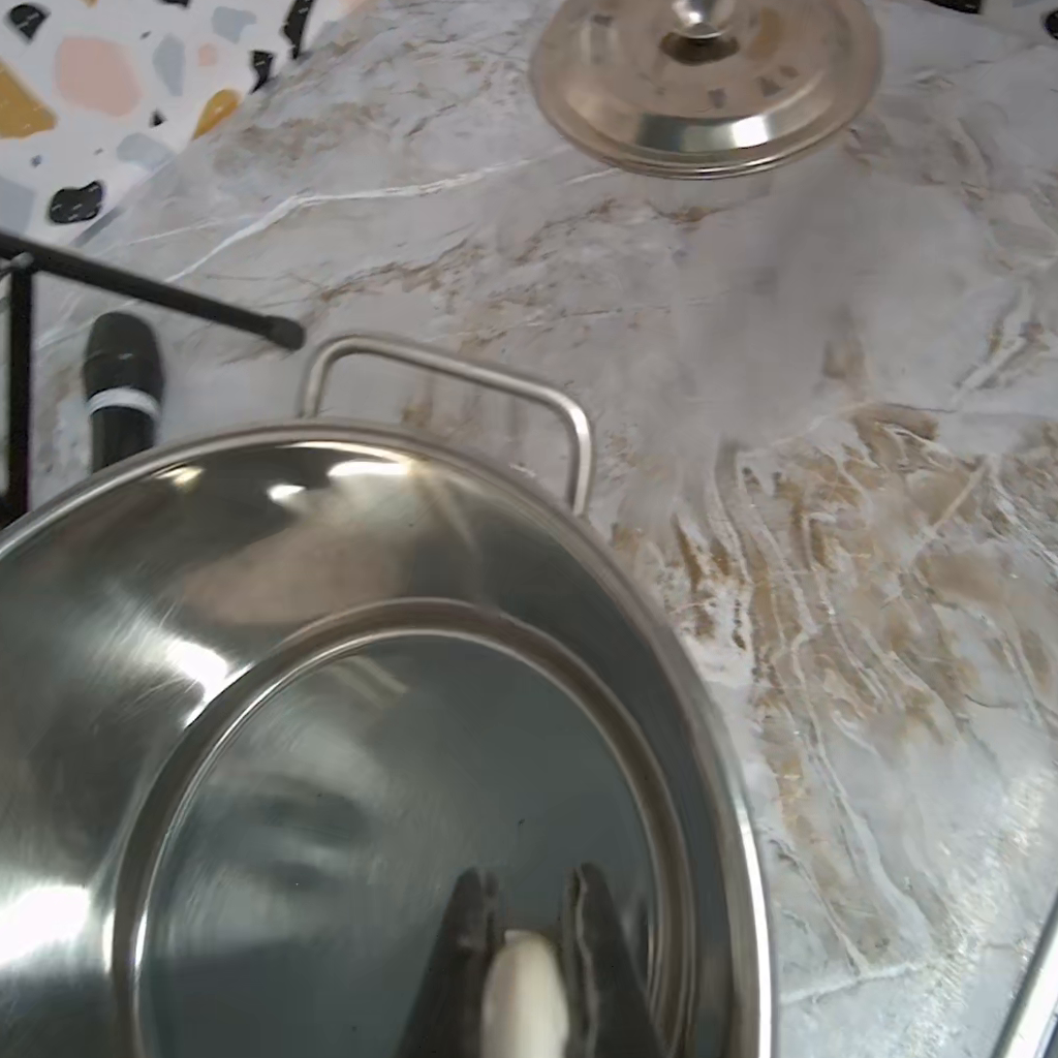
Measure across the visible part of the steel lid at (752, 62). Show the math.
True size ≈ 26.5 cm
Edge pixels: (533, 62), (879, 62)
Size in the image = 879 − 533 = 346 px
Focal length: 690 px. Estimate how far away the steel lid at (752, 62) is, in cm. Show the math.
Distance from the camera = focal length × true size / size in the image = 690 × 26.5 / 346 = 52.8 cm
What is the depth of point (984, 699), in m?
0.326
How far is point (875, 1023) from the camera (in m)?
0.277
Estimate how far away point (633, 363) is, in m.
0.428
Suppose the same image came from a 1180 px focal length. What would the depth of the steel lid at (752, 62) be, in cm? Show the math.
Distance from the camera = focal length × true size / size in the image = 1180 × 26.5 / 346 = 90.4 cm
